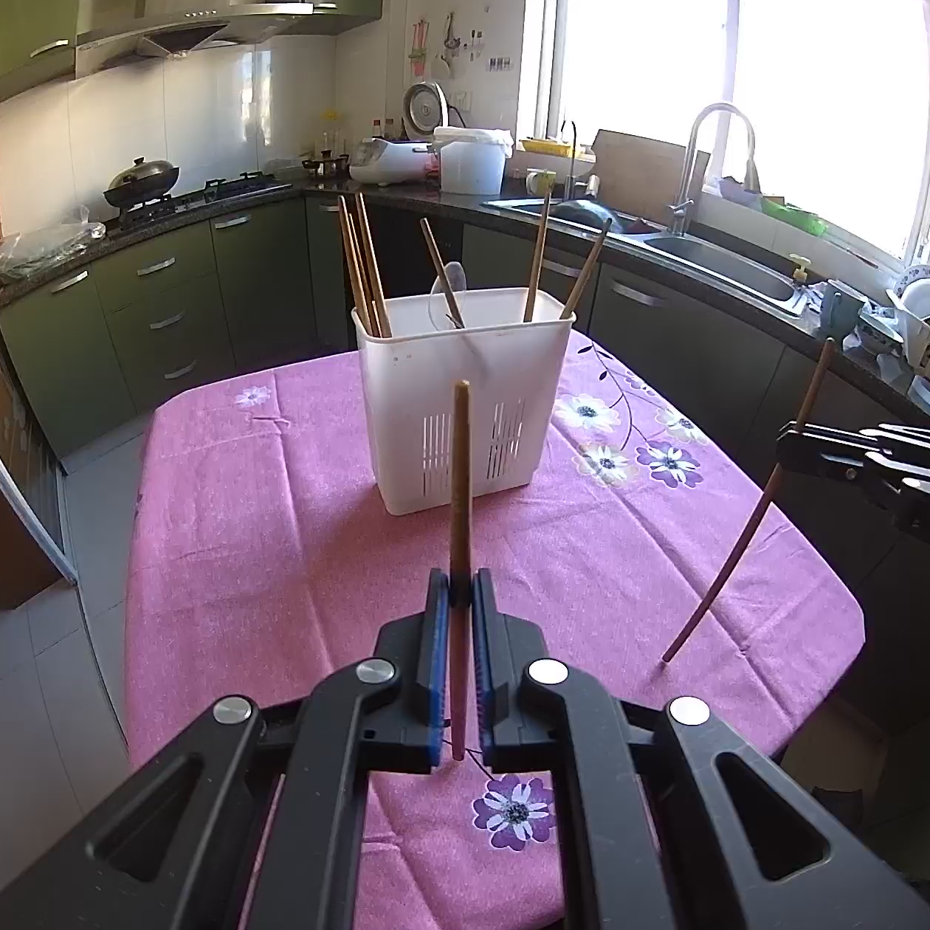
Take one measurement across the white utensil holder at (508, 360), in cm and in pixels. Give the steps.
Actual size ≈ 13.9 cm
Edges: (365, 411), (557, 385)
Apparent size = √((557 - 365)² + (411 - 385)²) = 194 px
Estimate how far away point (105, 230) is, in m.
1.105
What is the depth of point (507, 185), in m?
1.345
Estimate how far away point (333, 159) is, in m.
1.625
